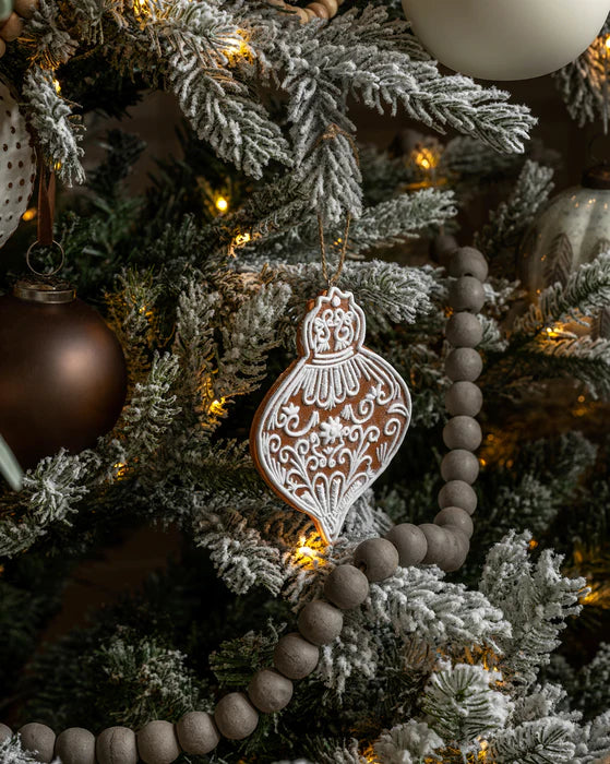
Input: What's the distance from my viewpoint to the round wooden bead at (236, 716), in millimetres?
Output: roughly 492 millimetres
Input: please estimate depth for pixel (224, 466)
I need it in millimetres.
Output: roughly 530 millimetres
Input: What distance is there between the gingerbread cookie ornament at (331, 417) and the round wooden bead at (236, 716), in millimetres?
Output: roughly 123 millimetres
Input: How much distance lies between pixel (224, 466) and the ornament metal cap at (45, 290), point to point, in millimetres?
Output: roughly 103 millimetres
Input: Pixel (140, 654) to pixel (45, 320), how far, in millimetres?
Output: roughly 160 millimetres
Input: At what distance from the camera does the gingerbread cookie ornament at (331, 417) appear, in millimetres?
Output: roughly 521 millimetres
